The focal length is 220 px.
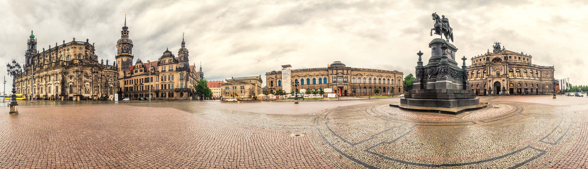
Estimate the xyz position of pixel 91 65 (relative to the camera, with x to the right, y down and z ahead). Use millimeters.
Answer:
(-49425, -4643, 53031)

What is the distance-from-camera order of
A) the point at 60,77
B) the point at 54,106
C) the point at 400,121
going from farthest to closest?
the point at 60,77 → the point at 54,106 → the point at 400,121

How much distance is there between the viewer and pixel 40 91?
56625mm

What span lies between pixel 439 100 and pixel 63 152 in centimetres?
1631

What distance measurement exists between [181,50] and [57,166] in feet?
207

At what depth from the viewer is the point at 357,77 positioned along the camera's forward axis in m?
72.8

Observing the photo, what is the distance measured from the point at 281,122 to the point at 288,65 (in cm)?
6403

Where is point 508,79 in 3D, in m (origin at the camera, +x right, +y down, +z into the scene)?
(57.73, -1.22, 58.53)

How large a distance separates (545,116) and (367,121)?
8422 mm

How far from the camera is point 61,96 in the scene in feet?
167

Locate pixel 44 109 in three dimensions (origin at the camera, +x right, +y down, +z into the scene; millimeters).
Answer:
(-21065, 2091, 18359)

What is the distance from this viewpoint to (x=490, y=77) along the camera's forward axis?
195 ft

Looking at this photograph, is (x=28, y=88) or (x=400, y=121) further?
(x=28, y=88)

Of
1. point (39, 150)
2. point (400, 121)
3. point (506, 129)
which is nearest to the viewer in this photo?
point (39, 150)

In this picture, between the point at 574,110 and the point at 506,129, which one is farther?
the point at 574,110

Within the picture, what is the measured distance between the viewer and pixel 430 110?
1191 centimetres

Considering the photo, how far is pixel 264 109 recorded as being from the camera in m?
17.5

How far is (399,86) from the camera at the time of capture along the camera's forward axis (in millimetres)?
79188

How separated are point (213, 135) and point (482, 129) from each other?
8.66m

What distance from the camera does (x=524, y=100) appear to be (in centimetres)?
2350

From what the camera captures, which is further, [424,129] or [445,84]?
[445,84]

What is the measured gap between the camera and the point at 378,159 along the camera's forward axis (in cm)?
434

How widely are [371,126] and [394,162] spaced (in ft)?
12.6
